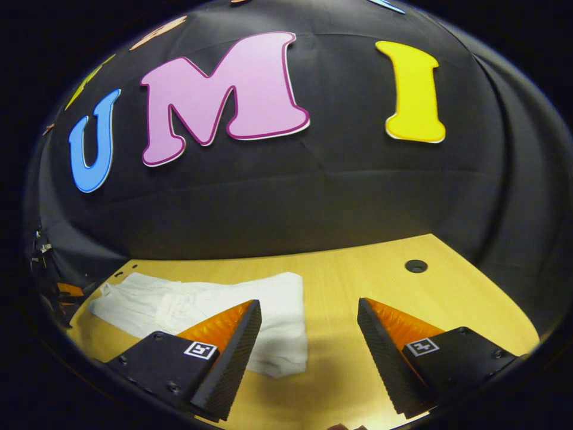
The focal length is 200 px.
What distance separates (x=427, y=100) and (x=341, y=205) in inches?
14.70

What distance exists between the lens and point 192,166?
1.212ft

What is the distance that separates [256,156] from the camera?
364 mm

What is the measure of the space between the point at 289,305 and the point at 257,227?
9.13 inches

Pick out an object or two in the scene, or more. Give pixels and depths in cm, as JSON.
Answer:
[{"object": "trousers", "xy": [210, 311], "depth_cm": 28.0}]

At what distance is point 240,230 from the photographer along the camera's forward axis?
46.3 cm

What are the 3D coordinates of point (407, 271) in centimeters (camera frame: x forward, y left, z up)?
(35.2, -27.2, -14.6)

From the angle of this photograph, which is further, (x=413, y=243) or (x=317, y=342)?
(x=413, y=243)

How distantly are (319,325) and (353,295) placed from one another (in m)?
0.102

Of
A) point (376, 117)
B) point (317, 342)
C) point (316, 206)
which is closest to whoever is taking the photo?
point (317, 342)

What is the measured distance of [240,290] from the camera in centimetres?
33.6

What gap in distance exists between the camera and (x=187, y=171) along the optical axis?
0.376 metres

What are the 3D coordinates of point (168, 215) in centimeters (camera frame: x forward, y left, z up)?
(44.0, 31.8, 0.0)

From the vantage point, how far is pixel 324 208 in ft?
1.397

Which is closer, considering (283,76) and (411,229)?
(283,76)

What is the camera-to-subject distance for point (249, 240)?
480 mm

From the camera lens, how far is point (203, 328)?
92 mm

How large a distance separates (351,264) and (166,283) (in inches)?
18.77
